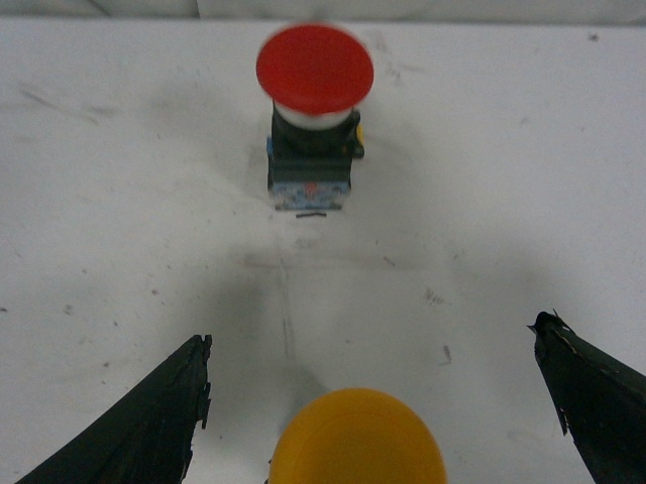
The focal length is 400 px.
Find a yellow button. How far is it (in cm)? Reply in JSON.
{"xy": [358, 437], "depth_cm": 8.7}
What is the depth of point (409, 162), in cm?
21.1
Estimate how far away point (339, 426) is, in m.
0.088
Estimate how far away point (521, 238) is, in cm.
19.8
